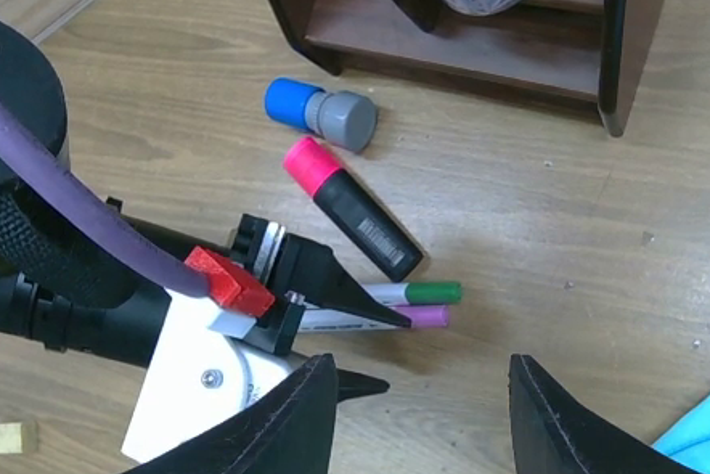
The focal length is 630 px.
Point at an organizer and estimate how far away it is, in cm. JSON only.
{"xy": [350, 2], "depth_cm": 34.1}
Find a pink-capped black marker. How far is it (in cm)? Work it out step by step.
Pixel: (347, 203)
Edges: (336, 223), (368, 194)
Apparent size = √((368 - 336)² + (223 - 194)²) = 43 px
Actual size ≈ 2.5 cm
Depth = focal length × actual size / apparent size = 630 × 2.5 / 43 = 36.6 cm
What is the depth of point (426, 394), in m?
0.36
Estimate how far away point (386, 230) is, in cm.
36.3
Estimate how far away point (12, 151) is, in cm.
11.8
